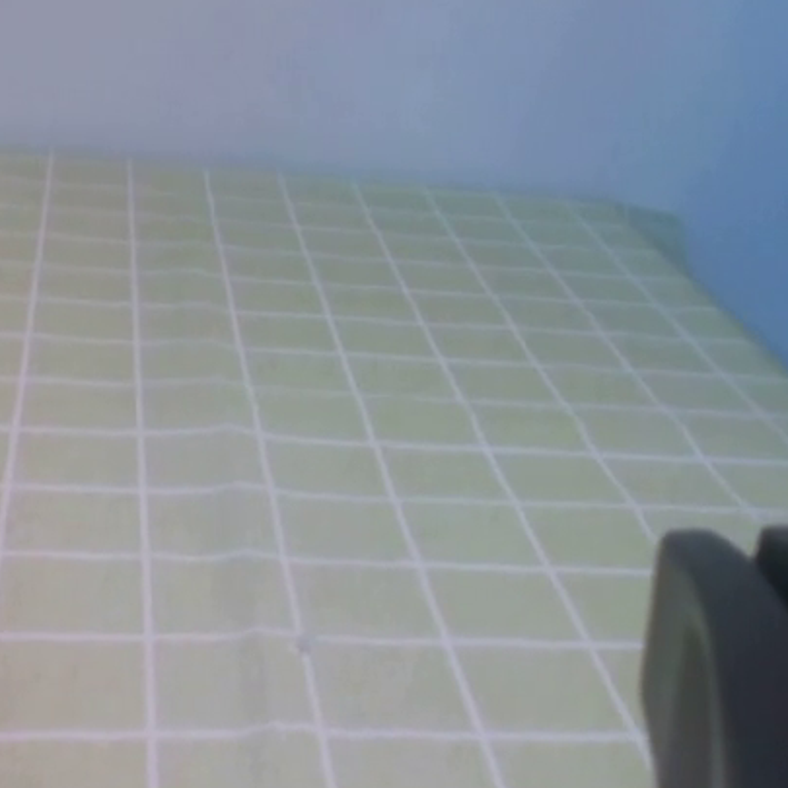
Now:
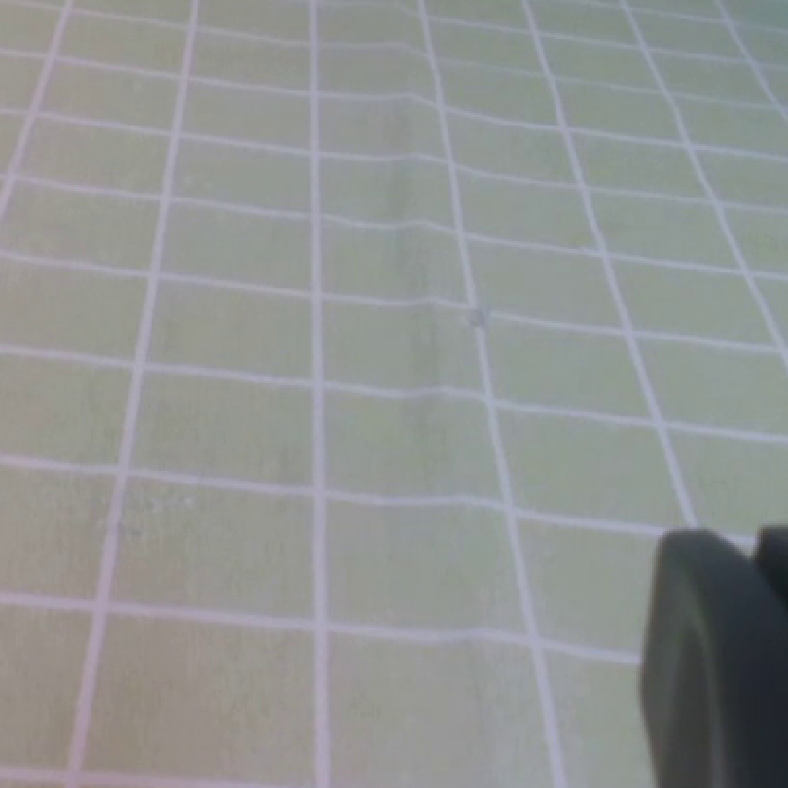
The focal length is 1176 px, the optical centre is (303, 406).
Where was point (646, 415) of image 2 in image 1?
[468, 725]
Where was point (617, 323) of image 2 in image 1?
[435, 633]
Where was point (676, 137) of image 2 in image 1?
[476, 442]
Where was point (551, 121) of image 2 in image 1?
[361, 436]
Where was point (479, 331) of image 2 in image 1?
[306, 656]
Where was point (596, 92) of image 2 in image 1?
[401, 405]
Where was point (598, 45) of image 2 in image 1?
[400, 361]
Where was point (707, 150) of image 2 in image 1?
[504, 452]
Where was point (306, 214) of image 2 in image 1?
[136, 554]
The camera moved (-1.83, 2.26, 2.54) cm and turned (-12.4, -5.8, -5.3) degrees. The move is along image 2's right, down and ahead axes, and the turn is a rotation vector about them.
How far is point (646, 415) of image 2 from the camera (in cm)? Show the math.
Same point in image 1: (468, 725)
Lens distortion: small
Corrected for the turn = (468, 725) rotated by (12.4, 5.8, 5.3) degrees = (565, 485)
Disparity in x = 565 − 646 = -81 px
Pixels from centre = 565 − 303 = 262 px
Depth = (focal length × move right − pixels from centre × move ahead) / disparity = (1176 × (-1.83) − 262 × 2.54) / (-81) = (-2152.08 − 665.48) / (-81) = -2817.56 / (-81) = 34.8 cm
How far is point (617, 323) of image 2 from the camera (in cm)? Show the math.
Same point in image 1: (435, 633)
Lens distortion: small
Corrected for the turn = (435, 633) rotated by (12.4, 5.8, 5.3) degrees = (544, 394)
Disparity in x = 544 − 617 = -73 px
Pixels from centre = 544 − 303 = 241 px
Depth = (focal length × move right − pixels from centre × move ahead) / disparity = (1176 × (-1.83) − 241 × 2.54) / (-73) = (-2152.08 − 612.14) / (-73) = -2764.22 / (-73) = 37.9 cm
